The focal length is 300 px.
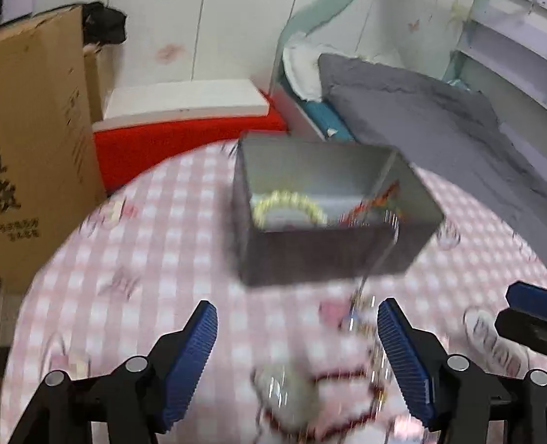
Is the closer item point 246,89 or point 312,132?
point 312,132

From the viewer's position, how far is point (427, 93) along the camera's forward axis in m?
1.160

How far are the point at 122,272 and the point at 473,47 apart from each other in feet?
6.726

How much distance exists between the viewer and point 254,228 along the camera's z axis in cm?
16.3

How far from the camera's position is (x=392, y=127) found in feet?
3.001

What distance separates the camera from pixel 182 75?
3.894 ft

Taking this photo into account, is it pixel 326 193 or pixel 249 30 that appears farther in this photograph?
pixel 249 30

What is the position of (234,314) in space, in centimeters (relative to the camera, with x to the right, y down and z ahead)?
(-2.6, 6.0, 19.2)

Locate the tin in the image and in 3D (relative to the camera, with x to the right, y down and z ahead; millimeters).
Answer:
[335, 214], at (55, -7, 270)

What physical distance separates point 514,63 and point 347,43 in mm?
958

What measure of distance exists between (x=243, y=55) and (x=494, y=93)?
1426 mm

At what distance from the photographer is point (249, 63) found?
1249 millimetres

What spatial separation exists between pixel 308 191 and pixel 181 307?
0.152 meters

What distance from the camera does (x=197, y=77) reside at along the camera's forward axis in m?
1.219

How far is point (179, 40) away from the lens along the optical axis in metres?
1.060

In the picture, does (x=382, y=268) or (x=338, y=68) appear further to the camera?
(x=338, y=68)

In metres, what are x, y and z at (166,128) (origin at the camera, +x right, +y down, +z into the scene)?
(-0.378, -0.325, 0.981)

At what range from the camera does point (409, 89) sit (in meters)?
1.142
